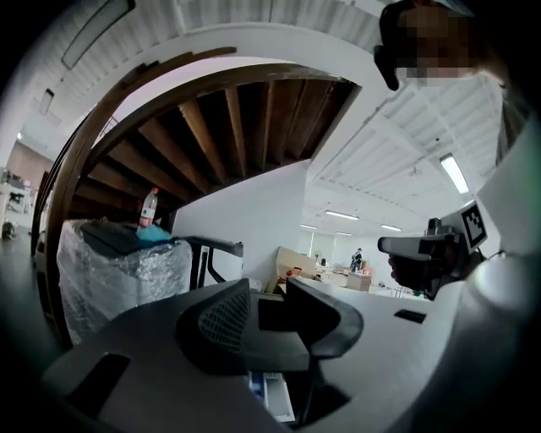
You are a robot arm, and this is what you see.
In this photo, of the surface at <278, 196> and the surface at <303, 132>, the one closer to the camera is the surface at <303, 132>.
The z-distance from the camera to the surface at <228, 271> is 1.1 metres.
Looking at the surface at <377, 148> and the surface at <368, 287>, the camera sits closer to the surface at <377, 148>.
